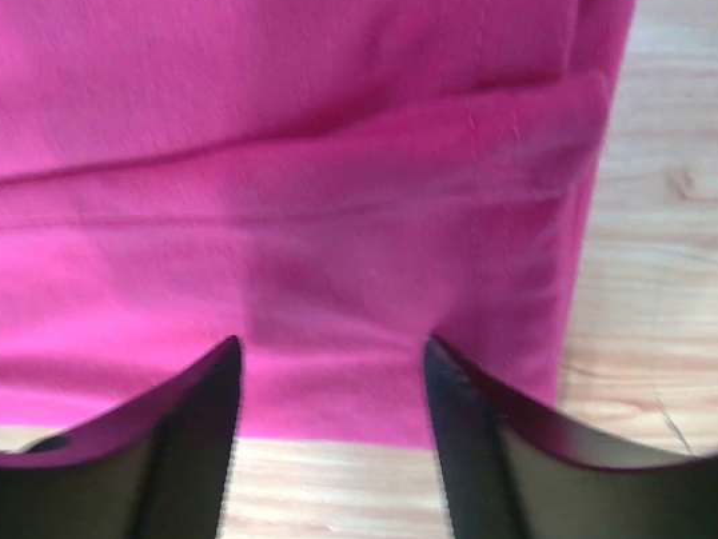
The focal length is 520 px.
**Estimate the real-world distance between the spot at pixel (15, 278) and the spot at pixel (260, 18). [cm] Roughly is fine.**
11 centimeters

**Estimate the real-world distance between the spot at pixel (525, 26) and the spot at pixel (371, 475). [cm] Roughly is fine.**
17 centimeters

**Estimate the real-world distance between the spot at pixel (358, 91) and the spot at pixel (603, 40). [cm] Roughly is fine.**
5 centimeters

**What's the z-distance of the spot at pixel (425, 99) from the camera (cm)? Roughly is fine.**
10 centimeters

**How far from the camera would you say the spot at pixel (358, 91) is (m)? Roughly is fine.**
0.10 meters

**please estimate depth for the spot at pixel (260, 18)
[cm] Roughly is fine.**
10 centimeters

